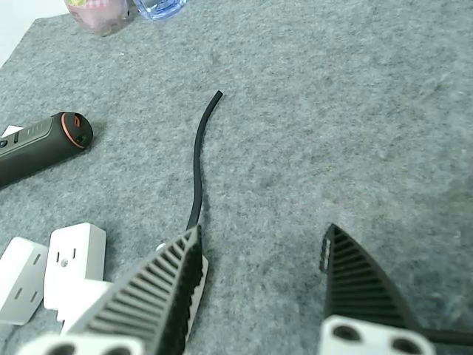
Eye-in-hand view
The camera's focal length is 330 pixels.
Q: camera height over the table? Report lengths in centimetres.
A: 17.7
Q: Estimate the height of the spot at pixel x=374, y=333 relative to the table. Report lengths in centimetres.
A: 9.2
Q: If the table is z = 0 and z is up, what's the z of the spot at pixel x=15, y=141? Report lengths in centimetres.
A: 3.2
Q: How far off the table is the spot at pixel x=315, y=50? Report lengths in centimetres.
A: 0.0
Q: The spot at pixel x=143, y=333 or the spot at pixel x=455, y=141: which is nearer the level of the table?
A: spot at pixel x=455, y=141
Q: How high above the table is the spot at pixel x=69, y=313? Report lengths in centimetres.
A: 2.9
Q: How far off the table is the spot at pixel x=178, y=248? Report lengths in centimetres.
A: 8.2
